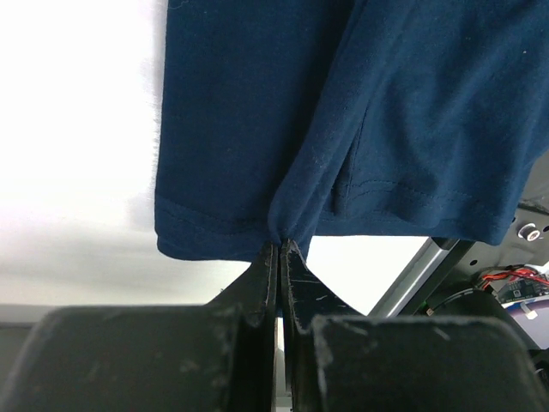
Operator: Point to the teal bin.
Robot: no teal bin in this image
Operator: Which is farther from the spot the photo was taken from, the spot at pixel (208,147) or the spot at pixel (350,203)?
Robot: the spot at pixel (350,203)
